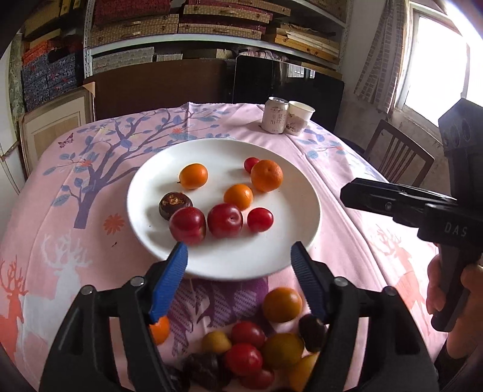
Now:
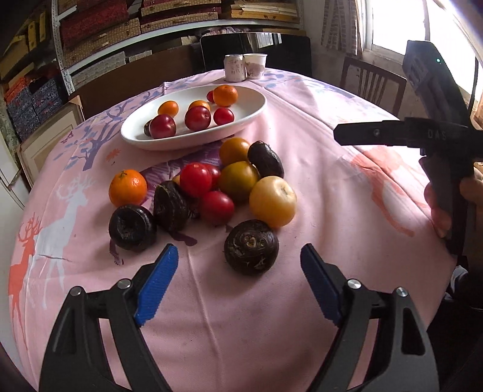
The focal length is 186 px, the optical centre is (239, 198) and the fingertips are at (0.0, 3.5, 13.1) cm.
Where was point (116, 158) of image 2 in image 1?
[117, 235]
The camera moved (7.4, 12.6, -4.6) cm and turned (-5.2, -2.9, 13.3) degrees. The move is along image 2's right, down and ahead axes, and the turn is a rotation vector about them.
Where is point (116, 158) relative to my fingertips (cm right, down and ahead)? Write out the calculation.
In image 1: (117, 235)
Lens distortion: too large to triangulate
Depth by eye ≈ 25.4 cm
Right of the camera ≈ -20.3 cm
Down from the camera ≈ -6.7 cm
From the fingertips = (right, down, depth) - fingertips = (-20.3, -6.7, 25.4) - (0.0, 3.5, 13.1) = (-20.3, -10.2, 12.3) cm
If I closed now, would that point be between the fingertips? no
